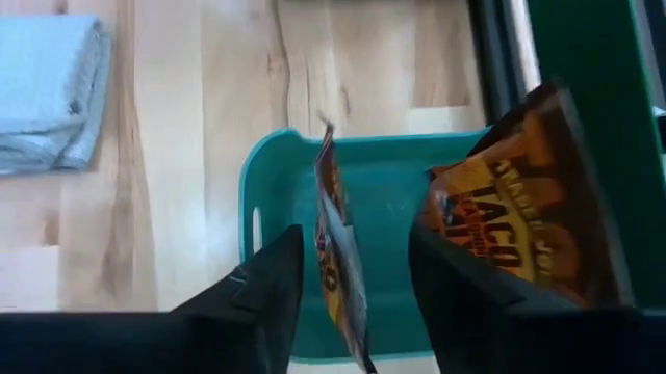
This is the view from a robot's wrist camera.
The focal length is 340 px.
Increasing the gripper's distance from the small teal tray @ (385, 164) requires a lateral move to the left.
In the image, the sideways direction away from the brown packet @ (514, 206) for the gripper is left.
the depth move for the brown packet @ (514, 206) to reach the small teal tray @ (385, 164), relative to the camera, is farther
